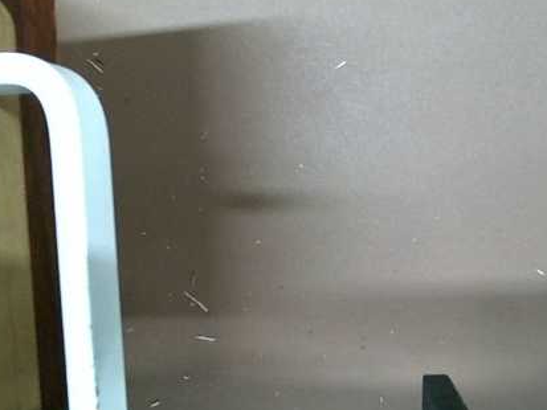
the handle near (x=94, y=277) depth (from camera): 4.5 inches
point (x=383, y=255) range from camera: 10.3 inches
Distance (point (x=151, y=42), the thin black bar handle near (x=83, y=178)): Not in view
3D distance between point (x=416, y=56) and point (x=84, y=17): 7.4 inches
